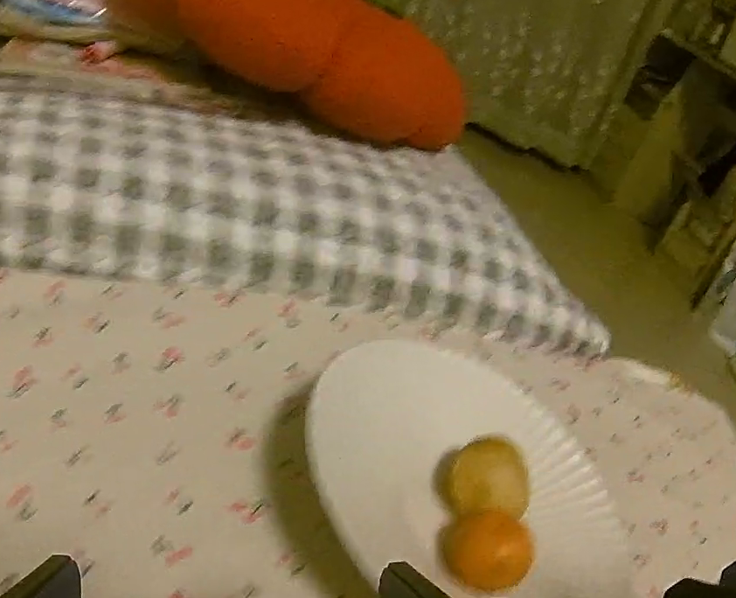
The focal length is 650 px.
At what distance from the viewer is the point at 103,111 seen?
1.451 ft

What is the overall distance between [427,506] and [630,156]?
2.204 metres

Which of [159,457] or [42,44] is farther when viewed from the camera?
[42,44]

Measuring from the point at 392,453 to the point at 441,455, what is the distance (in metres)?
0.039

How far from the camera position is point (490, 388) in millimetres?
395

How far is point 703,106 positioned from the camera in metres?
2.083

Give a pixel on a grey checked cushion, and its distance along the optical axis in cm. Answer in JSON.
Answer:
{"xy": [180, 191], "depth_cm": 40.7}

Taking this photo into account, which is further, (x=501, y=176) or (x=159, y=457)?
(x=501, y=176)

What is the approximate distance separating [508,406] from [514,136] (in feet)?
6.678

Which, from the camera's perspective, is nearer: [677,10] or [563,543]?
[563,543]

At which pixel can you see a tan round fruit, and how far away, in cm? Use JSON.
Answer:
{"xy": [483, 476], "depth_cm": 32.0}

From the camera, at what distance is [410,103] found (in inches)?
21.26

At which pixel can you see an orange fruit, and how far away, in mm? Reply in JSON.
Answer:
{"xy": [488, 550], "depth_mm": 291}

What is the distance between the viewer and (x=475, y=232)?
20.10 inches

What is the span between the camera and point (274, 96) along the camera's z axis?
56.6 centimetres

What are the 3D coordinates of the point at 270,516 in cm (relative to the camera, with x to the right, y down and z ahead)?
(-4.6, 10.4, 30.0)

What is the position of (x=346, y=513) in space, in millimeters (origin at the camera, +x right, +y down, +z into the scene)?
(-8, 88, 259)

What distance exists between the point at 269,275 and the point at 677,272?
6.026ft

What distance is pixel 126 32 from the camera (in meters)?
0.538

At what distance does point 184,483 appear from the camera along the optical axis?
296mm

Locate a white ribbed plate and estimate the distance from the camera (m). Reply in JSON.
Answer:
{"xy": [390, 410], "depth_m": 0.349}
